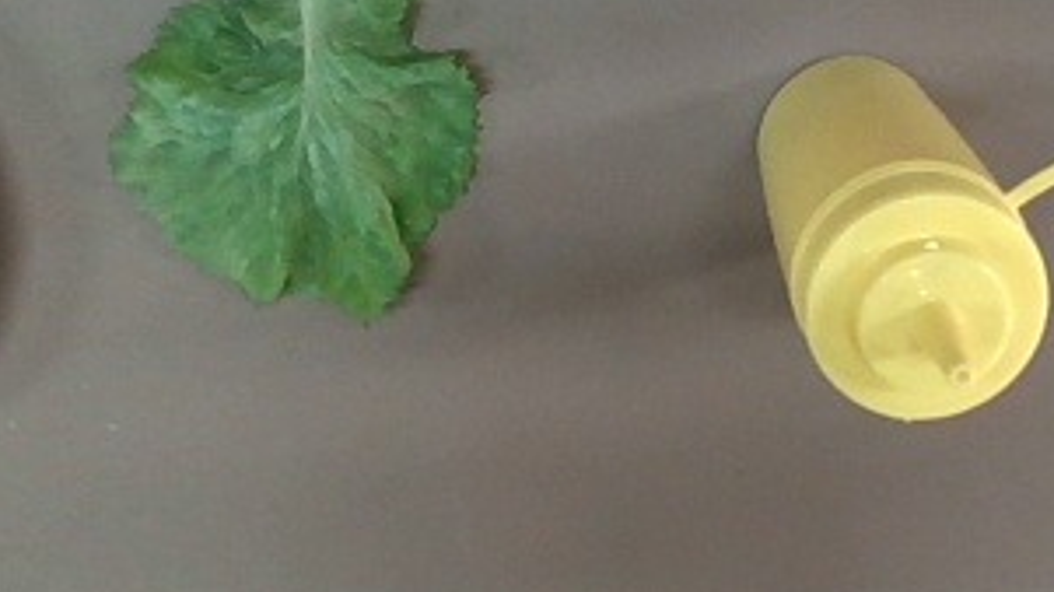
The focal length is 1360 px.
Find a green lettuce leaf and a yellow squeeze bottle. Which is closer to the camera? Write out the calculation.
Green lettuce leaf: pixel (295, 145), depth: about 46.2 cm
Yellow squeeze bottle: pixel (912, 253), depth: about 32.6 cm
Depths: 32.6 < 46.2
Closer to the camera: yellow squeeze bottle
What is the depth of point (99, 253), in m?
0.493
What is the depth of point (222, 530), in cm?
53.7
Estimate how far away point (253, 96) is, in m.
0.457
